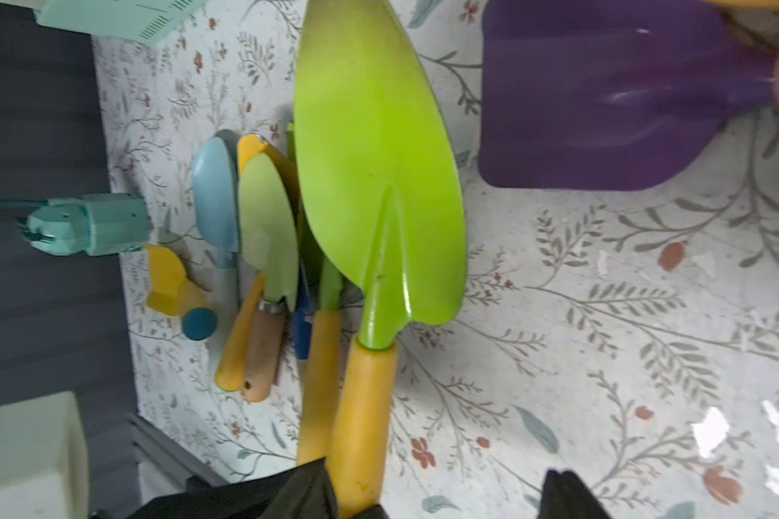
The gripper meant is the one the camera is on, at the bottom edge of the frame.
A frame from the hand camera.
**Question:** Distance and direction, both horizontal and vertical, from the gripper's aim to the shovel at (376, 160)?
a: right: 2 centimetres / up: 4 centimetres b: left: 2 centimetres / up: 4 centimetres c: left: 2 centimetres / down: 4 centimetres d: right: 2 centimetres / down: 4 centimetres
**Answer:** b

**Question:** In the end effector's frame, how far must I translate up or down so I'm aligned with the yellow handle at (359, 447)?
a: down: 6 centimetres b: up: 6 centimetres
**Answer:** a

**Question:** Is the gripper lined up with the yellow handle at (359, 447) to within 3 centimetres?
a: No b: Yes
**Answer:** a

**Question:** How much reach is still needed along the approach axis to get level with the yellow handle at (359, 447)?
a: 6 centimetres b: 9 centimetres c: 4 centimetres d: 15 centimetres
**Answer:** a

